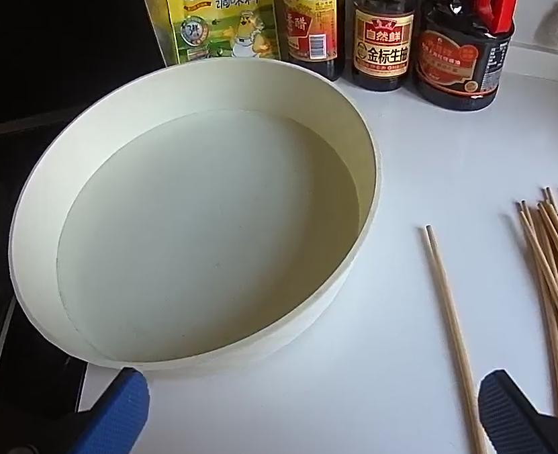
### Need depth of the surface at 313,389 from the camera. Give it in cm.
26.5 cm

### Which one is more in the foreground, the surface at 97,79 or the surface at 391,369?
The surface at 391,369

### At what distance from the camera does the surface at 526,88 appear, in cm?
43.1 cm

